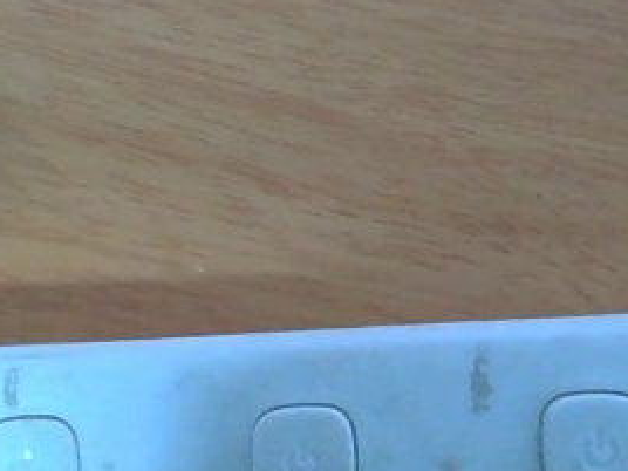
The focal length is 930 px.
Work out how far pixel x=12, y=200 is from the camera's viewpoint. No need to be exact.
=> That's 17 cm.
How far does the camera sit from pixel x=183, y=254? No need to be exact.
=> Estimated at 17 cm.
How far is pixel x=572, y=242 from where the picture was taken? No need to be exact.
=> Roughly 17 cm.
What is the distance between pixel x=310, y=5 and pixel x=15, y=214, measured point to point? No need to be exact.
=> Roughly 7 cm.
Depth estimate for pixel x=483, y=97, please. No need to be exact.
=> I'd say 17 cm.
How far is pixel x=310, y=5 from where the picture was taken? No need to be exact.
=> Approximately 18 cm.
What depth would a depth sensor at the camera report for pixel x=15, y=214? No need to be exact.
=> Close to 17 cm.
